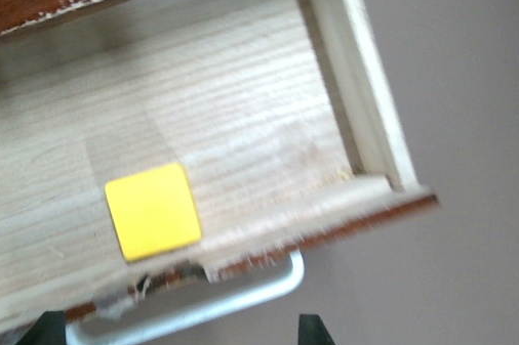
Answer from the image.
### Would shifting the gripper slightly rightward, as seen by the camera, bring it nearer to the handle?
No.

### Which direction, left or right, in the camera's frame, would you tell someone to slide the gripper so it sits level with the handle side to side?
Left.

### If the yellow block at <151, 203> were shoved to the right across the picture, would it head toward the edge or the middle?
The middle.

